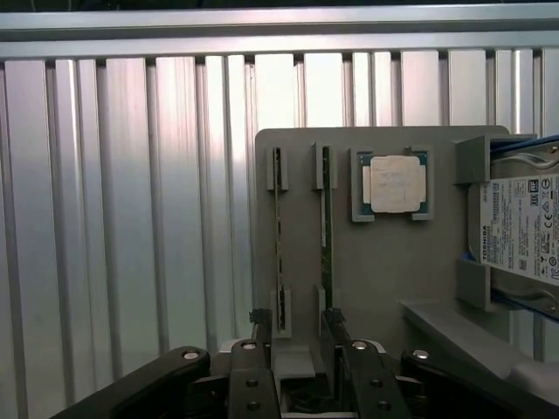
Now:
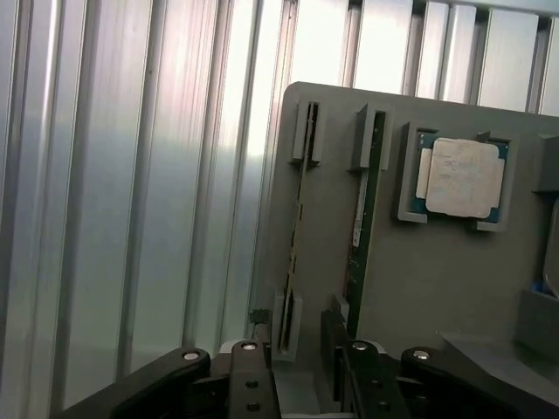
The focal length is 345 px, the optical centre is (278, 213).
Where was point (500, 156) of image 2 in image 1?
[421, 163]
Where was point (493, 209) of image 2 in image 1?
[421, 203]
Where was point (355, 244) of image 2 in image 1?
[324, 245]
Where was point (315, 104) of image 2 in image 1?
[277, 148]
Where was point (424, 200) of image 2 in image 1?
[369, 204]
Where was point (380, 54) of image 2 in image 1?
[323, 96]
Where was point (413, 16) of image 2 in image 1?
[344, 61]
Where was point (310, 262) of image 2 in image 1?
[293, 262]
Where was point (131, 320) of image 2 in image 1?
[165, 327]
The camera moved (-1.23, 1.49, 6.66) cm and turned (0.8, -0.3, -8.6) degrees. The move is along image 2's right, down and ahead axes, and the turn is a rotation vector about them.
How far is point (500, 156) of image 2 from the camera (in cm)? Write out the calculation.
Match in image 1: (421, 163)
Lens distortion: small
With the camera's turn undone = (421, 163) rotated by (-0.8, 0.3, 8.6) degrees = (428, 190)
Shift in x = 428 - 500 = -72 px
Pixels from centre = 428 - 278 = 150 px
Depth = (focal length * move right - pixels from centre * move ahead) / shift = (345 * (-1.23) - 150 * 6.66) / (-72) = (-424.35 - 999) / (-72) = -1423.35 / (-72) = 19.8 cm
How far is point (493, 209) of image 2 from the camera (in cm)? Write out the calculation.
Match in image 1: (421, 203)
Lens distortion: small
With the camera's turn undone = (421, 203) rotated by (-0.8, 0.3, 8.6) degrees = (423, 229)
Shift in x = 423 - 493 = -70 px
Pixels from centre = 423 - 278 = 145 px
Depth = (focal length * move right - pixels from centre * move ahead) / shift = (345 * (-1.23) - 145 * 6.66) / (-70) = (-424.35 - 965.7) / (-70) = -1390.05 / (-70) = 19.9 cm
